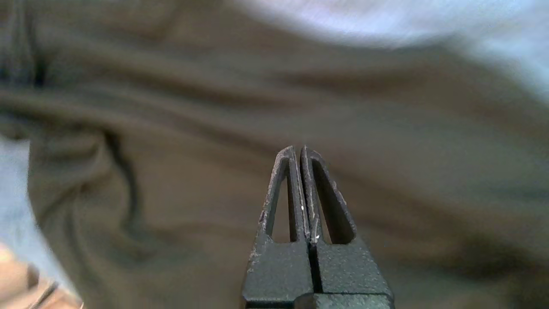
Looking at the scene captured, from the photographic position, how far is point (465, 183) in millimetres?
153

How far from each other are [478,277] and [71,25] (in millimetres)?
328

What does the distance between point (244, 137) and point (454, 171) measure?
0.129 m

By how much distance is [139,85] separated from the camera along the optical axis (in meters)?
0.208

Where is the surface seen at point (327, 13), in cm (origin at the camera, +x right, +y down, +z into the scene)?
(3.2, -9.0, 17.4)

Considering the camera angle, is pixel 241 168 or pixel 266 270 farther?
pixel 241 168

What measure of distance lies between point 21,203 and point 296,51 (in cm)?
31.1

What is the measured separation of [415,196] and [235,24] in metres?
0.158

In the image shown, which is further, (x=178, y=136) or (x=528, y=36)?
(x=178, y=136)

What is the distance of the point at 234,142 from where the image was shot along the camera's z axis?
0.637ft

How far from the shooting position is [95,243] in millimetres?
232

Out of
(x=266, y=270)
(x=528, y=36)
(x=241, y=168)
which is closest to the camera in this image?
(x=266, y=270)

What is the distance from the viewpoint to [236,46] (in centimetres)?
18.7

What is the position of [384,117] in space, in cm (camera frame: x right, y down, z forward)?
(6.6, -2.3, 16.7)

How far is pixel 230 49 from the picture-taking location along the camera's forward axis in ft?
0.619

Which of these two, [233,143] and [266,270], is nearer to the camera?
[266,270]

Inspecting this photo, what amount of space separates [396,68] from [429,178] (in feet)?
0.215

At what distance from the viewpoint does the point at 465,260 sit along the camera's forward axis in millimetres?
160

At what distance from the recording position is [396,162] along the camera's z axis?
0.162 m

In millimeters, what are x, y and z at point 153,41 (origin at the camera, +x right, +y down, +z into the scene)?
(-90, -84, 202)

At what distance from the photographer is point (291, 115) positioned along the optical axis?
0.596 ft

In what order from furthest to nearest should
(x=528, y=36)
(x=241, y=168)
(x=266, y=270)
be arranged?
(x=241, y=168)
(x=528, y=36)
(x=266, y=270)

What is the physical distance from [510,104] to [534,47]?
0.030m
